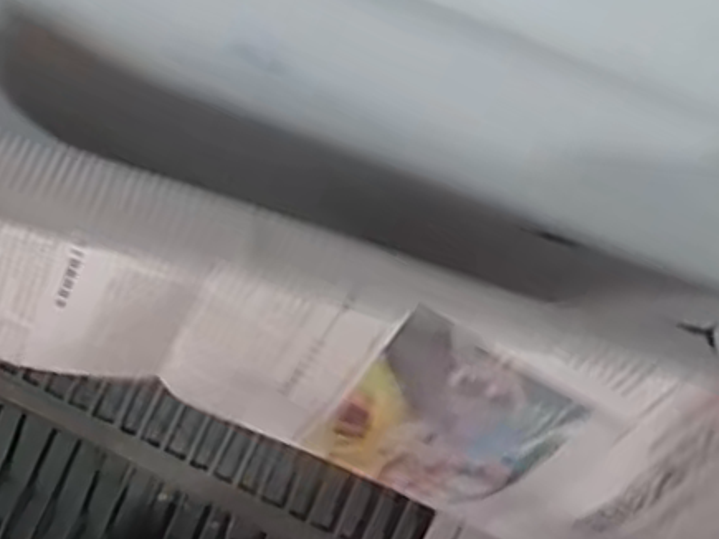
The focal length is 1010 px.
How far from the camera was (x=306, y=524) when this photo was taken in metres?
1.479

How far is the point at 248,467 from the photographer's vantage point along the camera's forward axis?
1491 millimetres

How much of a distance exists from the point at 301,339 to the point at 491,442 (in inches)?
3.58

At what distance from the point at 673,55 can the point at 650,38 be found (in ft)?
0.049

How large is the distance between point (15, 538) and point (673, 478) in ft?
3.946

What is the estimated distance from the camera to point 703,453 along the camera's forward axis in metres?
0.428

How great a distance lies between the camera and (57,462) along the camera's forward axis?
1.459 m

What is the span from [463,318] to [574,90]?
21.9cm

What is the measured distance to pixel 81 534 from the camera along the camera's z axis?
1.445 m

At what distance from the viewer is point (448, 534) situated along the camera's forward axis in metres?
1.469

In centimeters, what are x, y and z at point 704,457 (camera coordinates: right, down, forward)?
(13.0, 7.1, 42.9)

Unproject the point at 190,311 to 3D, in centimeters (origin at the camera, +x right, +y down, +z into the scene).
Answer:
(-7.9, 1.9, 45.4)

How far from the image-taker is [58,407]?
146.8cm

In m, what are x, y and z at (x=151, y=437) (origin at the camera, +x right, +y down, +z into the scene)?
(-0.311, 0.244, 1.466)

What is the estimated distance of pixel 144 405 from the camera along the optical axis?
1474 mm

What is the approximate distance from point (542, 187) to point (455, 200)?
4.9 centimetres

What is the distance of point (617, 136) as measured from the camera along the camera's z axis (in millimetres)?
576
